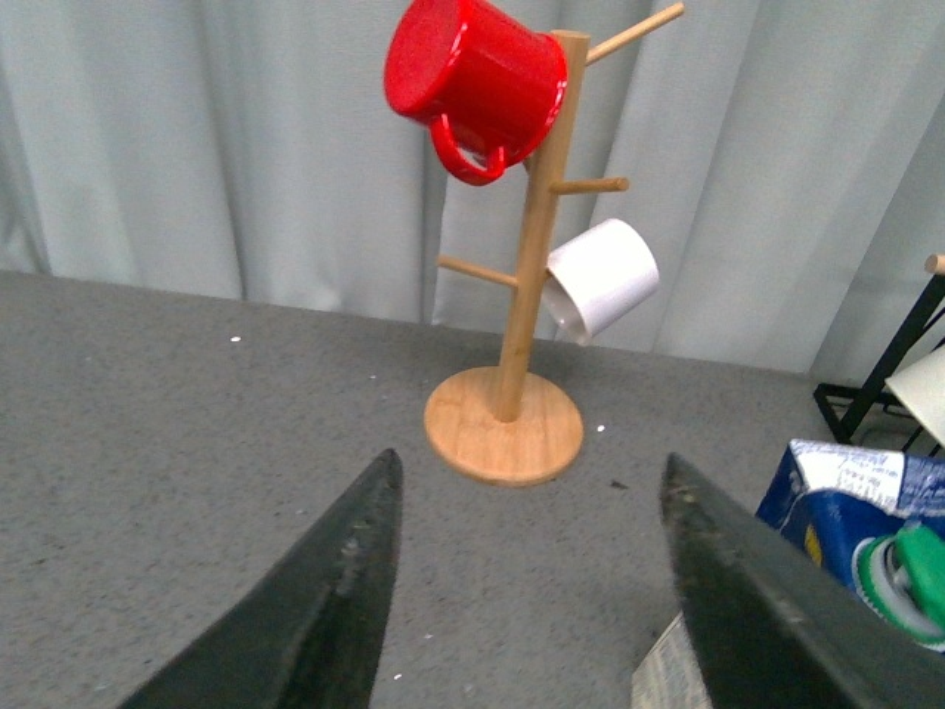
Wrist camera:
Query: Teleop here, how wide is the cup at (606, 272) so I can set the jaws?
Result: 9 centimeters
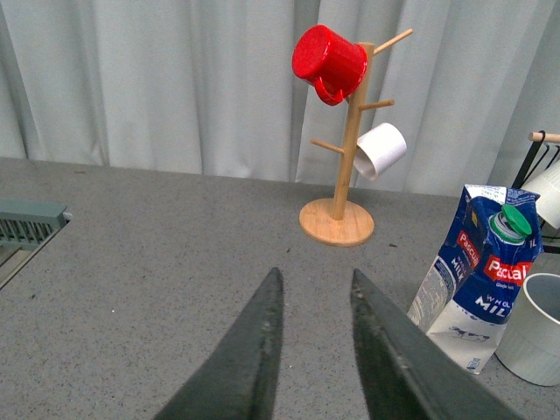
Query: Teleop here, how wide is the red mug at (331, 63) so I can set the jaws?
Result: 9 centimeters
